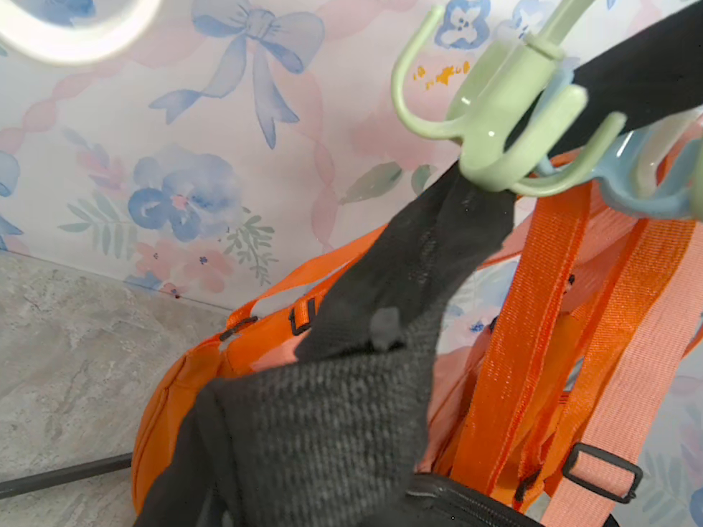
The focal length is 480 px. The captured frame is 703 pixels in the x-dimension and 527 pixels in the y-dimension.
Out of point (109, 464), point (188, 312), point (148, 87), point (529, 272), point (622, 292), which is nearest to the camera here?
point (529, 272)

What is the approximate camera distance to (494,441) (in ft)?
1.030

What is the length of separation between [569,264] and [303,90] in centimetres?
37.3

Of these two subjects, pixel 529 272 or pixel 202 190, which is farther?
pixel 202 190

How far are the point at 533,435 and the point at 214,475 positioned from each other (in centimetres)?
30.1

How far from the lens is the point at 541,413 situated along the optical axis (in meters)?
0.339

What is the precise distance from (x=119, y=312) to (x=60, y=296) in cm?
7.6

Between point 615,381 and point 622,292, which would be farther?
point 615,381

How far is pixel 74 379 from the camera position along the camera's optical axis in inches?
19.64

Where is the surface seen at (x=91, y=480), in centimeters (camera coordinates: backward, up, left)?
(-44.8, -20.2, 25.8)

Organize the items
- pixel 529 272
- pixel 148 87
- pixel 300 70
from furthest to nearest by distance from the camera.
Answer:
pixel 300 70, pixel 148 87, pixel 529 272

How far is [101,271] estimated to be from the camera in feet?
2.065

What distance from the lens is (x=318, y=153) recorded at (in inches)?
23.82

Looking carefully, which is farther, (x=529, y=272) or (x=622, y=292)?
(x=622, y=292)

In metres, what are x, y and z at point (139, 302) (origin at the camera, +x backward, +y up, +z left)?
(-0.617, -0.051, 0.291)

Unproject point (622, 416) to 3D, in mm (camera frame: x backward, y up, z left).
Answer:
(-395, -98, -181)

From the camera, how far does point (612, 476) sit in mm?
401

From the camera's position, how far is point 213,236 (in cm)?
64.3

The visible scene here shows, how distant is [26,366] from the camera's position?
1.556ft

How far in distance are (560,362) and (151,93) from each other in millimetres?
449

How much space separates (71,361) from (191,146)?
275 mm

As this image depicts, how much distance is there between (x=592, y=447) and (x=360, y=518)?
356mm

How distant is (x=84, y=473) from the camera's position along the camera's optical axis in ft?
1.423
